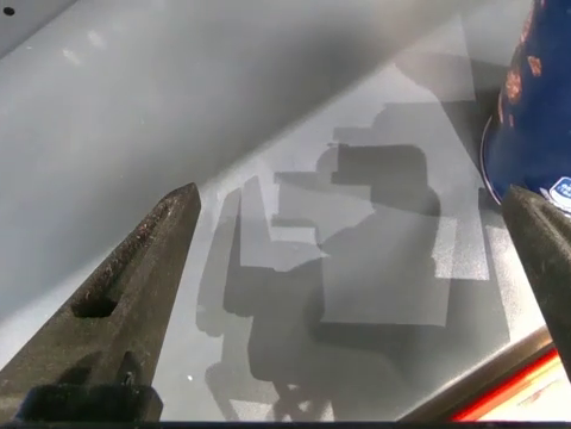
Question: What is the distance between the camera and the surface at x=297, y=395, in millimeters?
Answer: 143 mm

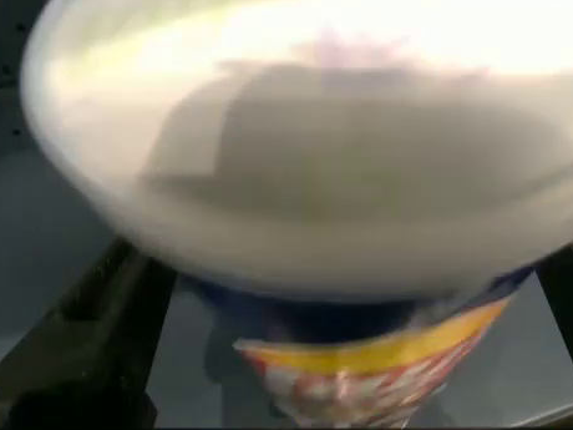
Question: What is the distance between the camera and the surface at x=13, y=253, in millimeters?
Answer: 275 mm

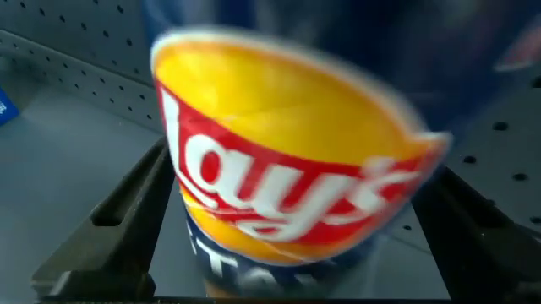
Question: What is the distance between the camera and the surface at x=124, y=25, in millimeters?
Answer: 227 mm

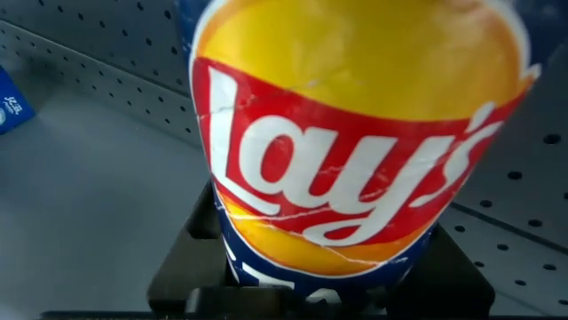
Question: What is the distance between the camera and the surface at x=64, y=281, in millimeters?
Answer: 203 mm

